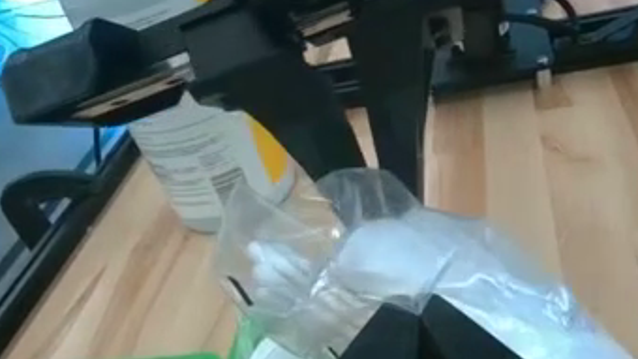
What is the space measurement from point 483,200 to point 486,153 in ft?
0.197

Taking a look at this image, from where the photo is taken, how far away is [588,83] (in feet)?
1.694

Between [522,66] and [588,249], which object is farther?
[522,66]

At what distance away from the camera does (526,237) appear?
392 mm

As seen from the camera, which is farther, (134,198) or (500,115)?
(134,198)

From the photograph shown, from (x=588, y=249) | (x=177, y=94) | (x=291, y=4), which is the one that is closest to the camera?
(x=291, y=4)

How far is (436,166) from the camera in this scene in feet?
1.597

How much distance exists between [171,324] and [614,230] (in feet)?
1.001

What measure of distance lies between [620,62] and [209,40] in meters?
0.471

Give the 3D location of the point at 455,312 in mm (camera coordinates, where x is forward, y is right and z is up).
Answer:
(94, 22, -21)

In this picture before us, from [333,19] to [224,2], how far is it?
0.030 meters

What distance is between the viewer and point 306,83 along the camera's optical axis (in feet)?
0.544

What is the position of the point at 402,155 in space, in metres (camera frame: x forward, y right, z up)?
(0.170, 0.024, 0.007)

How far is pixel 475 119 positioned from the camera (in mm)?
523

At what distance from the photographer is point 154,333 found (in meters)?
0.429

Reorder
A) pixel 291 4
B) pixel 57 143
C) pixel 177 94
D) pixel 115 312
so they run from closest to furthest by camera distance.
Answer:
1. pixel 291 4
2. pixel 177 94
3. pixel 115 312
4. pixel 57 143

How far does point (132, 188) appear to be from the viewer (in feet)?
1.986

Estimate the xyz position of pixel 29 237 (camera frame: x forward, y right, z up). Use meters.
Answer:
(0.615, -0.283, -0.058)

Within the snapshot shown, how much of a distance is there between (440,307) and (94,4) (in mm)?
368

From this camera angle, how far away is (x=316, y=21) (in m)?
0.174

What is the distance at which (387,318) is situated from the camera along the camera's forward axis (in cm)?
9.1

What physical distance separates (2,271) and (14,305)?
6.463 ft

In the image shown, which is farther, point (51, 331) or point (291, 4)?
point (51, 331)
